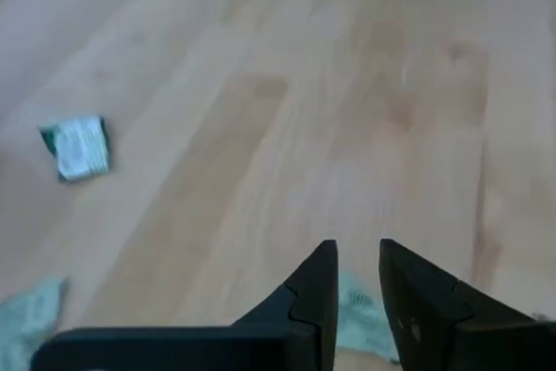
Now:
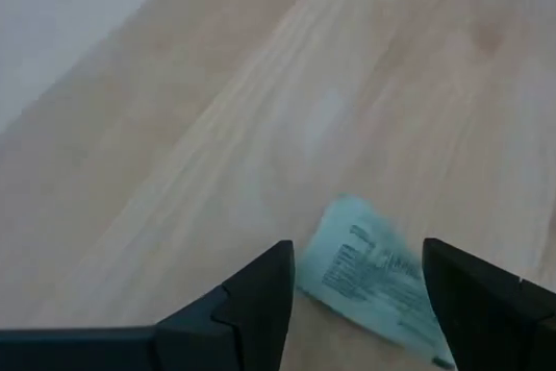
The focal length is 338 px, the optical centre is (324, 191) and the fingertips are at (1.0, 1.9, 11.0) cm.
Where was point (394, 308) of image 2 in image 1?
[362, 331]
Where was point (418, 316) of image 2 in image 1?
[376, 332]
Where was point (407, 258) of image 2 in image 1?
[366, 293]
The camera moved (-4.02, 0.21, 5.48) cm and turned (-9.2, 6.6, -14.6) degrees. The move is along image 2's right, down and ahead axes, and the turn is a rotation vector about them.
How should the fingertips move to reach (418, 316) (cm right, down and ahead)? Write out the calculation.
Same point in image 1: (376, 332)
Lens distortion: small
Corrected for the turn = (376, 332) rotated by (9.2, -6.6, 14.6) degrees = (307, 275)
Parallax in x = 307 - 418 = -111 px
Pixels from centre = 307 - 324 = -17 px
Depth = (focal length × move right - pixels from centre × move ahead) / parallax = (338 × (-4.02) - (-17) × 5.48) / (-111) = (-1358.76 - (-93.16)) / (-111) = -1265.6 / (-111) = 11.4 cm
Right of the camera = (x - centre x) × depth / focal length = (418 - 324) × 11.4 / 338 = 3.2 cm
Down from the camera = (y - centre y) × depth / focal length = (316 - 191) × 11.4 / 338 = 4.2 cm
Offset = (right, down, depth) - fingertips = (3.2, 4.2, 11.4) - (1.0, 1.9, 11.0) = (2.2, 2.3, 0.4) cm
Between the fingers? no
